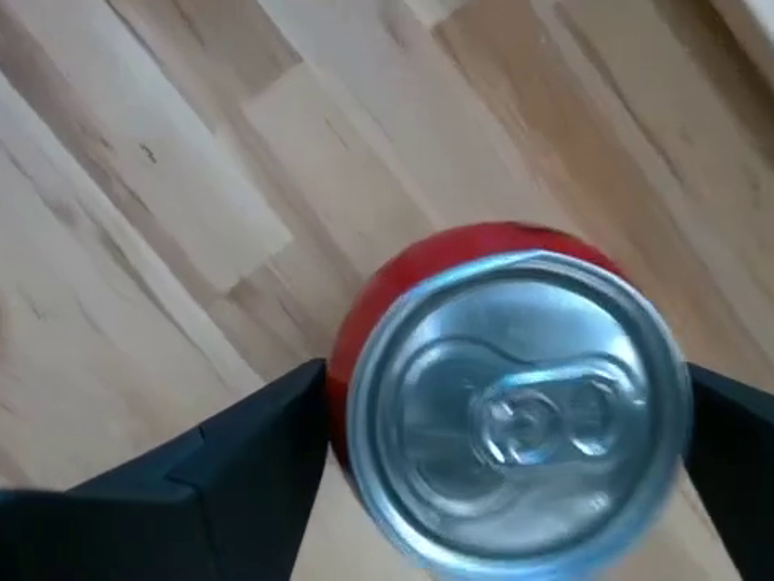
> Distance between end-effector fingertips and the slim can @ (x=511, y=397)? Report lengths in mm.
24 mm
